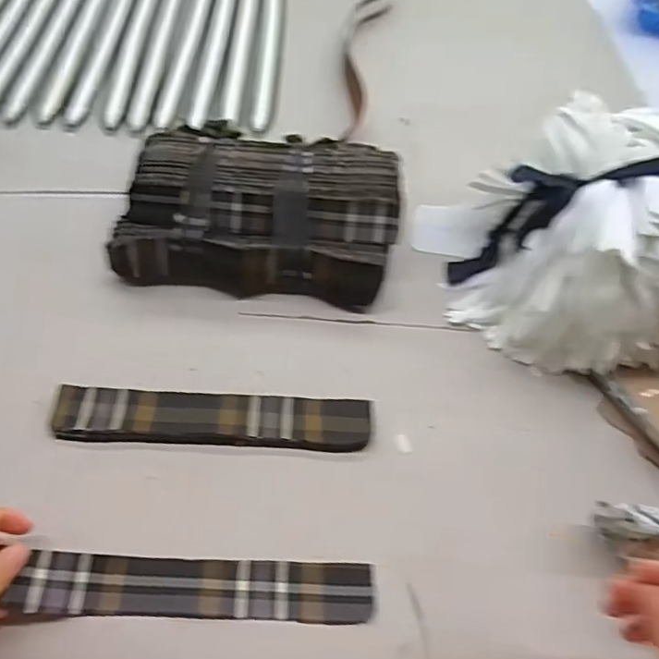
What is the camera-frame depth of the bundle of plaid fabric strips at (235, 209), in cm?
57.9
